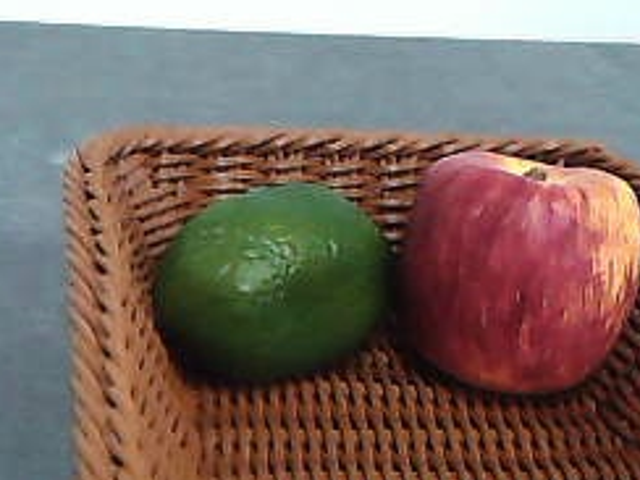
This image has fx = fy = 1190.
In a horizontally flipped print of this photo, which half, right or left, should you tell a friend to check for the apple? left
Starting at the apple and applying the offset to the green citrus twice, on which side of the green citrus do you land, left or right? left
